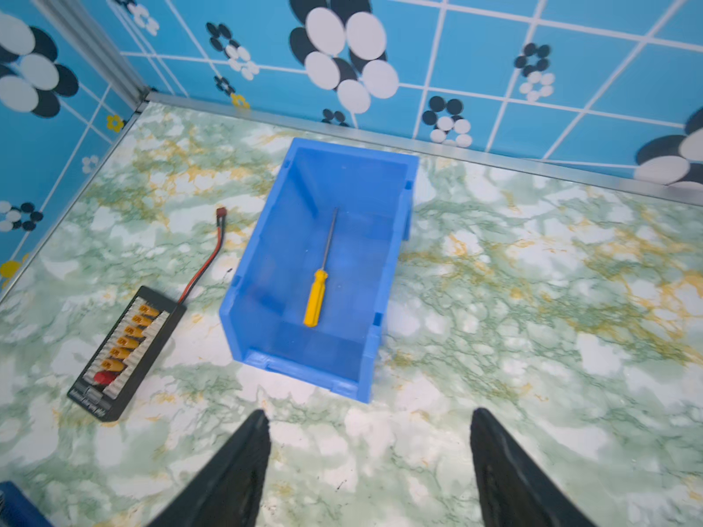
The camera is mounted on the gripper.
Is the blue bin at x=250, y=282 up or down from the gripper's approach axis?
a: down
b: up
a
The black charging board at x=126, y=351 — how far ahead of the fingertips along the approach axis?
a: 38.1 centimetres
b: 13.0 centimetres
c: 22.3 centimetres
c
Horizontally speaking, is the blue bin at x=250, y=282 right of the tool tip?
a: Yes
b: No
b
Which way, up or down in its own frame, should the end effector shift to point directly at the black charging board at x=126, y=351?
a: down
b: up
a
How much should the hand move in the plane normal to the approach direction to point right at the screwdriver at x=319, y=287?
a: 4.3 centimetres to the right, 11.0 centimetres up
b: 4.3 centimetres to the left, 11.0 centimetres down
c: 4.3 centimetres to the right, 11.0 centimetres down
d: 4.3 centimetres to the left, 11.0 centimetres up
b
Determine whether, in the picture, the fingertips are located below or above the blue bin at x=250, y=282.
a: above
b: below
b
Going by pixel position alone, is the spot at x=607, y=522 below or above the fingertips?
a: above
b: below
b
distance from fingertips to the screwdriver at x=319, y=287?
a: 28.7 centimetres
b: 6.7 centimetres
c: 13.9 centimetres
a
